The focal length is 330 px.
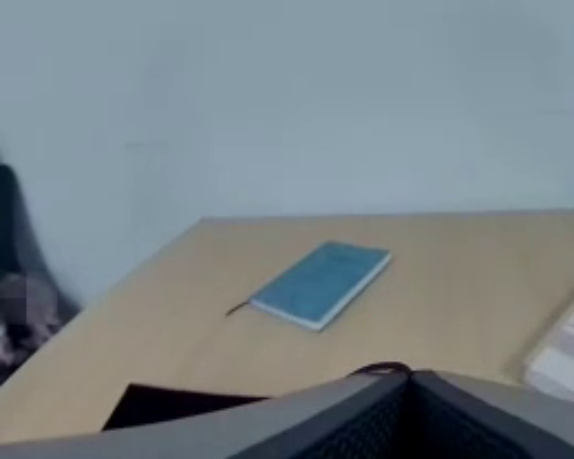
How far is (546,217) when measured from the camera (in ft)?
1.878

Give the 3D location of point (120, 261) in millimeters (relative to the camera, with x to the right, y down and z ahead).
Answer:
(-605, 116, 1255)

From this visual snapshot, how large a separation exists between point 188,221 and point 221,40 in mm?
512

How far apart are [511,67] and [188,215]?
93.4 cm

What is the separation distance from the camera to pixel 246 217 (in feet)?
2.989

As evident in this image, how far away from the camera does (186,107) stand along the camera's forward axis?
0.882 meters

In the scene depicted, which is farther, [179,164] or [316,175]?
[179,164]

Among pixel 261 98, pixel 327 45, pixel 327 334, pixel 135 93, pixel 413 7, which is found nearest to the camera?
pixel 327 334

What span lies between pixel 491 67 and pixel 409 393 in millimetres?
707

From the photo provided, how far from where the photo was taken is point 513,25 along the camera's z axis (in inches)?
19.47

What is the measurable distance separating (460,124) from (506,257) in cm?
32.1

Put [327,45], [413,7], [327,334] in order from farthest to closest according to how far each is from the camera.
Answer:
[327,45], [413,7], [327,334]

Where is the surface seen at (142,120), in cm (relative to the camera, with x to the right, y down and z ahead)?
(-42.0, -29.5, 95.7)

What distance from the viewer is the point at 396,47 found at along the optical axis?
61.9 centimetres

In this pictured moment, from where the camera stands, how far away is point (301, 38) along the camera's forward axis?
27.26 inches

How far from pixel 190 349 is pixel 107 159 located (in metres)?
0.835

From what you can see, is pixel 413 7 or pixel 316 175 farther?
pixel 316 175

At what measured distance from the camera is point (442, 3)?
0.539 meters

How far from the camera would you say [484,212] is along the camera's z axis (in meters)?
0.658

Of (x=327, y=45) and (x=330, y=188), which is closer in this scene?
(x=327, y=45)

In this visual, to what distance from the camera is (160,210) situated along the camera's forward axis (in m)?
1.072

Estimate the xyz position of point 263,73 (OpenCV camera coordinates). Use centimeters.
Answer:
(-7.0, -35.8, 76.3)

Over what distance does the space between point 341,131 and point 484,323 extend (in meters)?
0.534
